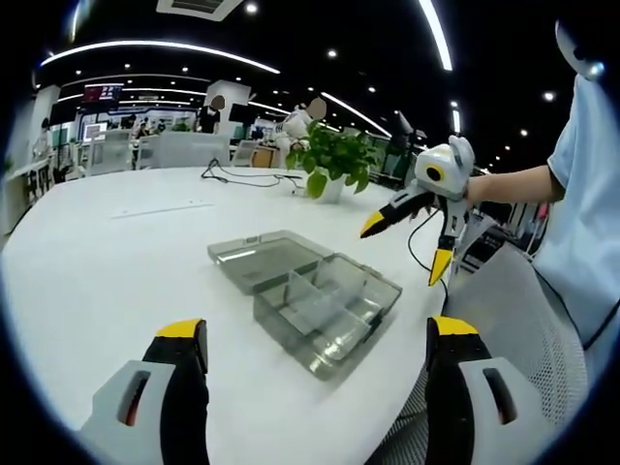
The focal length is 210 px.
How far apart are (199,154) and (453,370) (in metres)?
1.28

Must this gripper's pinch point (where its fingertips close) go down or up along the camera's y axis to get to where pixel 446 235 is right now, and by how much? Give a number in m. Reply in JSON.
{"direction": "up", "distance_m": 0.053}

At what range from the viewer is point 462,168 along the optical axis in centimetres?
20.6

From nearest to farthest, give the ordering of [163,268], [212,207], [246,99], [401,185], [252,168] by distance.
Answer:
[163,268] → [212,207] → [252,168] → [401,185] → [246,99]

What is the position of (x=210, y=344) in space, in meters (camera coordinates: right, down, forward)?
(-0.105, 0.113, 0.162)

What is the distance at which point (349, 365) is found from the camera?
18.0 cm

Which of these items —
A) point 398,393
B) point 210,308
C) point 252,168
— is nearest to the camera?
point 398,393

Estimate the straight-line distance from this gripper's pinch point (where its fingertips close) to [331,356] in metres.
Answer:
0.05

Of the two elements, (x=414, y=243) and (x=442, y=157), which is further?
(x=414, y=243)

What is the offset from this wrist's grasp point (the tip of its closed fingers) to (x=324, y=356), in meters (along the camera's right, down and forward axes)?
(0.004, 0.042, 0.027)

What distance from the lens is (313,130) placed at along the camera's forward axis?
0.72 m

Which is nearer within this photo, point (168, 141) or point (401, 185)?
point (168, 141)

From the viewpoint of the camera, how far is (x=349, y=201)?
88.9 cm

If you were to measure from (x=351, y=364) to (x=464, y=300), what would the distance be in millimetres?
247

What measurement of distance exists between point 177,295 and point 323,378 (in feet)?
0.63

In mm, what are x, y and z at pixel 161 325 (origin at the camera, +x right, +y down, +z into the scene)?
(-165, 101, 155)

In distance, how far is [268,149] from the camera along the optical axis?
402.9 centimetres

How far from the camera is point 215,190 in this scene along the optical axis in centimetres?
62.3

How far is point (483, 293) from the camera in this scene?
0.783ft

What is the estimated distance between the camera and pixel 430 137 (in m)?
4.19

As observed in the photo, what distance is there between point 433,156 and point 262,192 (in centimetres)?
60.3

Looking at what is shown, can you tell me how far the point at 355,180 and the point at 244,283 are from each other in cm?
60.2

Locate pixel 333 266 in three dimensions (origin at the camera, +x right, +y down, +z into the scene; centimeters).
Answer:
(2.8, 5.4, 30.9)

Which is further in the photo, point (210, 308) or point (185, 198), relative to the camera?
point (185, 198)

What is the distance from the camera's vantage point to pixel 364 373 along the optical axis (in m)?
0.17

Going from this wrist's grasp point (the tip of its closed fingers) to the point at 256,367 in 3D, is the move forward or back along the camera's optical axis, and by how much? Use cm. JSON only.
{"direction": "forward", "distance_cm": 4.0}

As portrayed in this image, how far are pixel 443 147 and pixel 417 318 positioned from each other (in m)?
0.25
